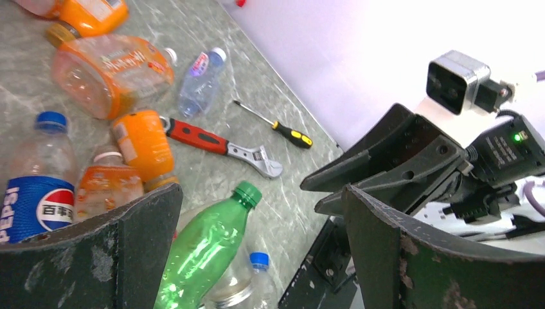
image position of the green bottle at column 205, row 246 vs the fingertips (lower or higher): Lower.
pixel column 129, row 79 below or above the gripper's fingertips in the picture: Above.
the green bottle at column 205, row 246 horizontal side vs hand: Left.
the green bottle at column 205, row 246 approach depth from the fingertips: 0.02 meters.
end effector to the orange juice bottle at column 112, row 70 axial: 0.26 meters.
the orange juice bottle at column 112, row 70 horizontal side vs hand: Left.
